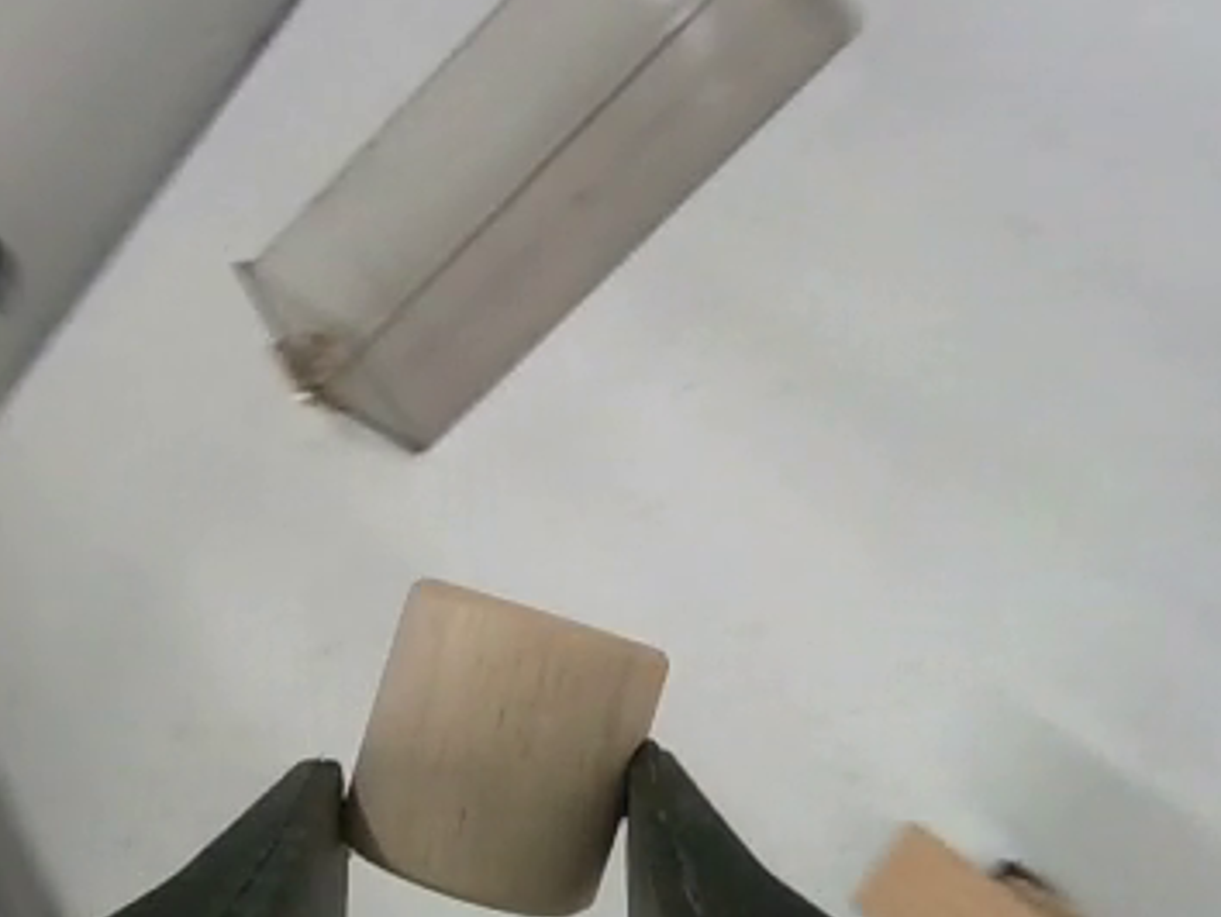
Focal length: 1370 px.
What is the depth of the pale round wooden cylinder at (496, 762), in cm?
14.0
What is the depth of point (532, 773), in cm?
13.8
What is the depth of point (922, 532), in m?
0.41
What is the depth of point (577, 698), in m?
0.14
